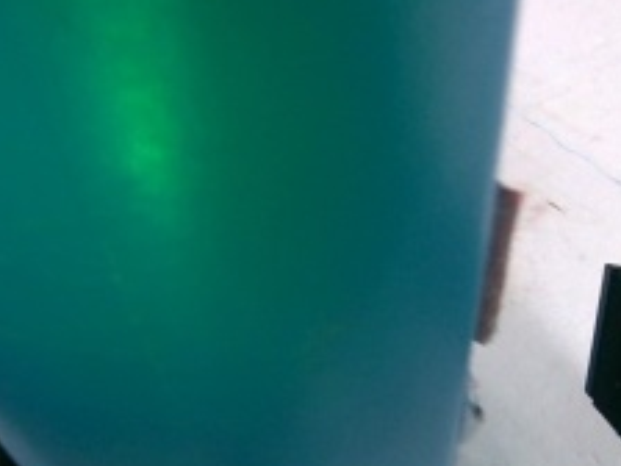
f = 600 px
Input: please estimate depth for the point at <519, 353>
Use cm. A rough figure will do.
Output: Around 17 cm.
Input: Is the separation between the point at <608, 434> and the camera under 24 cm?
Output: Yes.
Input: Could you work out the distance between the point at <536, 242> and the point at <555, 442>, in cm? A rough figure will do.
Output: Around 7 cm.
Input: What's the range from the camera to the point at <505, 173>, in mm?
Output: Around 220 mm.
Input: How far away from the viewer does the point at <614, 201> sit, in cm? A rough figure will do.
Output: Around 21 cm.
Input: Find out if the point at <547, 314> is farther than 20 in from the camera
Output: No.
